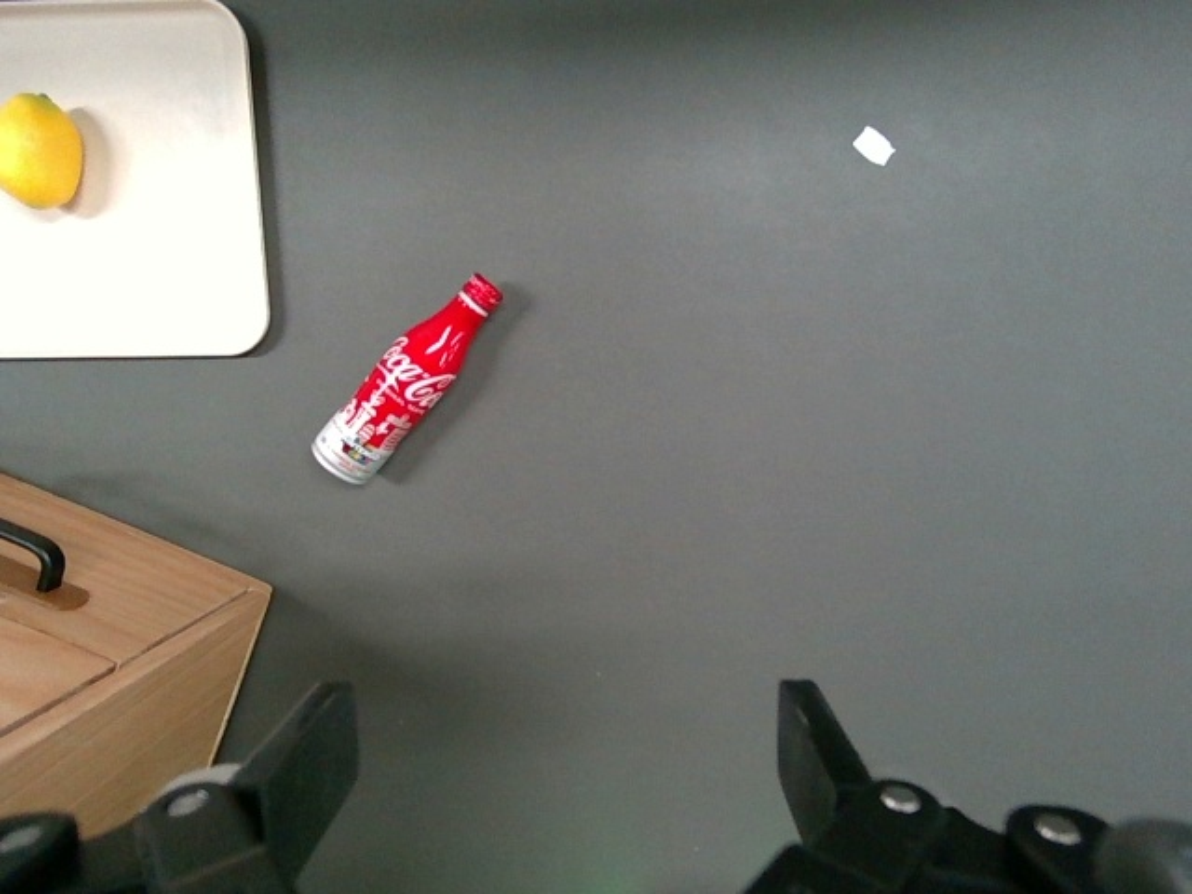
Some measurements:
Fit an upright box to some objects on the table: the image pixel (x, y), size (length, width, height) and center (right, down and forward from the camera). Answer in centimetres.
1. red Coca-Cola bottle: [416, 371]; [18.4, 4.9, 5.6]; [-13.7, -5.0, 54.9] cm

